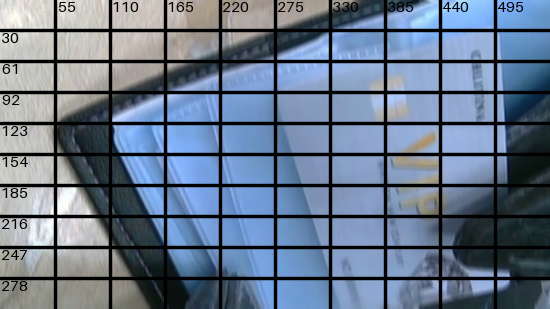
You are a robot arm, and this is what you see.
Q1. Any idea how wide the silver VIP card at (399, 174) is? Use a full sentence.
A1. The silver VIP card at (399, 174) is roughly 2.1 inches across.

